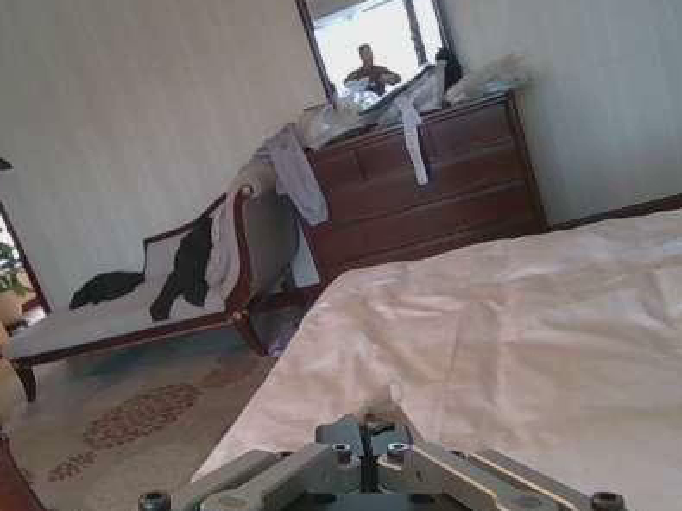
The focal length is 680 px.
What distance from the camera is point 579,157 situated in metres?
3.511

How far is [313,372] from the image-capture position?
134.7 centimetres

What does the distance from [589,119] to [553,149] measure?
0.222 meters

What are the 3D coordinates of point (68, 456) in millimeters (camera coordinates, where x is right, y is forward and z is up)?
(-1233, 2984, -911)

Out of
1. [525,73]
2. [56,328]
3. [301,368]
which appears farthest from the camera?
[56,328]

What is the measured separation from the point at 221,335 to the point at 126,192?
1.101 meters

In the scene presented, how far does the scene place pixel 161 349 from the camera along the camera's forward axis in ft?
13.431

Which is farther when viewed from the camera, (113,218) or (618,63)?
(113,218)

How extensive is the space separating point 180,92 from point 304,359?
2881 millimetres

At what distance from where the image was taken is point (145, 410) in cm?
322.5

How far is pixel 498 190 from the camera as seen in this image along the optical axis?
3187 millimetres

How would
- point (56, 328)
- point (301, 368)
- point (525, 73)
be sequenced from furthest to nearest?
point (56, 328)
point (525, 73)
point (301, 368)

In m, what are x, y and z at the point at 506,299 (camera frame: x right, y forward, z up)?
(0.341, 1.400, -0.092)

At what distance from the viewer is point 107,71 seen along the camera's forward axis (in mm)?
3991

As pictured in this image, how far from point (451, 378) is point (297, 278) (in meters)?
3.024

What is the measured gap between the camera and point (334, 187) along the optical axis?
3370 mm

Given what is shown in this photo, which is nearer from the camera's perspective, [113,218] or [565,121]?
[565,121]

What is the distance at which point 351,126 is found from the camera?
3.329 metres

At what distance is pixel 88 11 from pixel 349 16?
1.558 m

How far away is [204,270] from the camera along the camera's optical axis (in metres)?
3.501

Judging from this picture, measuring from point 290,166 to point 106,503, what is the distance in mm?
1744

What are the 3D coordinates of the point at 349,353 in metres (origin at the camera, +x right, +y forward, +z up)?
(0.017, 1.376, -0.200)
